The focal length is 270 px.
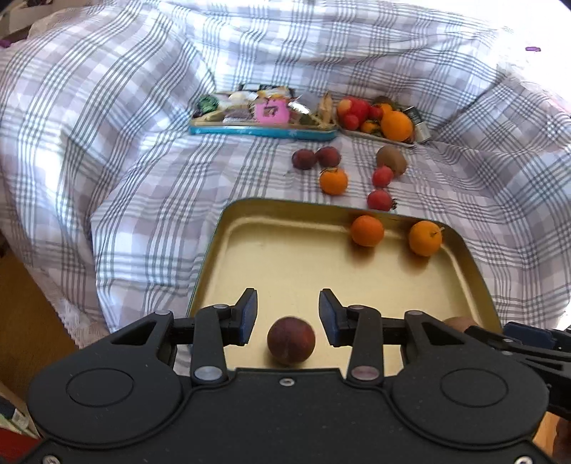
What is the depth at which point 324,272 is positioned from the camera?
28.3cm

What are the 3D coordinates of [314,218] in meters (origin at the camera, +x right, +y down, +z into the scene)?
(0.033, -0.018, 0.326)

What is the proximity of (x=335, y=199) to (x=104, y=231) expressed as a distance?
12.99 inches

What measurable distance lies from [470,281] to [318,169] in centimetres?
29.2

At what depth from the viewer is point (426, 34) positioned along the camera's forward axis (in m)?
0.45

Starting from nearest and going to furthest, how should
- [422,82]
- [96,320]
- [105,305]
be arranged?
[105,305] → [96,320] → [422,82]

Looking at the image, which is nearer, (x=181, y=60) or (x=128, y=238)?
(x=128, y=238)

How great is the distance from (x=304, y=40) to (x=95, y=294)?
0.68 meters

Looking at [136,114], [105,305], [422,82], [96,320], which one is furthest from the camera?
[422,82]

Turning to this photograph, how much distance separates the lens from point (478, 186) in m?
0.45

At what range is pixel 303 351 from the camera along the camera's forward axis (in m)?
0.19

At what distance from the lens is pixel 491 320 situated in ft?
0.73

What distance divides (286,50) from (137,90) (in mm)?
333

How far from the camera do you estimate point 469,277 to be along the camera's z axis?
0.28 meters

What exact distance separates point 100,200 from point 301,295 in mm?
373

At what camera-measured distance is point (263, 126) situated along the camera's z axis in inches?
18.81

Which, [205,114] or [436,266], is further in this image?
[205,114]

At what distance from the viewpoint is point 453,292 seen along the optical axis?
27.5 cm

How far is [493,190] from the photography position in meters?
0.42

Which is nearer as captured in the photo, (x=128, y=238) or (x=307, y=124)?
(x=128, y=238)

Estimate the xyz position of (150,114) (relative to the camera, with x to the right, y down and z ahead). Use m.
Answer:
(-0.265, -0.230, 0.430)

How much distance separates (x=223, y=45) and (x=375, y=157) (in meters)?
0.45

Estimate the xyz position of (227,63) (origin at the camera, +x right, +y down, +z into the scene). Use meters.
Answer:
(-0.154, -0.432, 0.569)
